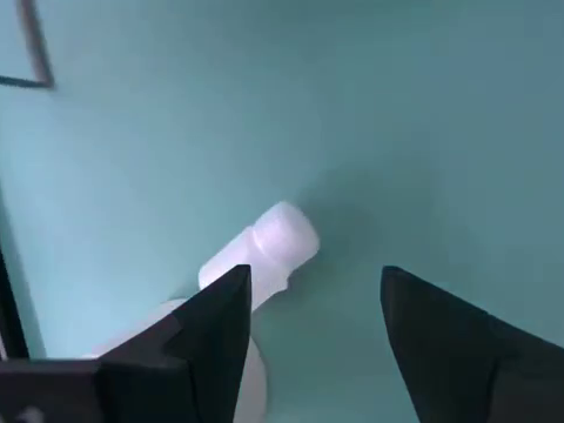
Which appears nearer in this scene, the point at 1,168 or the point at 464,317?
the point at 464,317

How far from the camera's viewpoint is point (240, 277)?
0.095m

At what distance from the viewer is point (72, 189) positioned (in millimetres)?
247

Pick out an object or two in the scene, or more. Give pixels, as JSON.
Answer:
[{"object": "white-capped bottle", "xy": [261, 254]}]

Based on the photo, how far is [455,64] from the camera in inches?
6.05

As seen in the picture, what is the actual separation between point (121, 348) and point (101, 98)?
7.83 inches

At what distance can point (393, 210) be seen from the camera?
0.570 ft

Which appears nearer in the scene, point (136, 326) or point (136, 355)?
point (136, 355)

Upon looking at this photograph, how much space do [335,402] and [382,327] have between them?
5.1 cm

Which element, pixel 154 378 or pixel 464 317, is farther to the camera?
pixel 464 317

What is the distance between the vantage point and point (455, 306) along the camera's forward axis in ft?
0.256

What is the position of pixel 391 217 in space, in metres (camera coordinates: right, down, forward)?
(0.050, 0.003, 0.175)

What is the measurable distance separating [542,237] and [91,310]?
261mm

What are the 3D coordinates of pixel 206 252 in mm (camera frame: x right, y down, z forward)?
(-43, 23, 215)

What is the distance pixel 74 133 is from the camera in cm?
23.5

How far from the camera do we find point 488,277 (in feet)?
0.540

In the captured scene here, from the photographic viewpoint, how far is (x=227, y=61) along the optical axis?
185 mm

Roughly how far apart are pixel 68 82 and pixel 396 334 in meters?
0.231
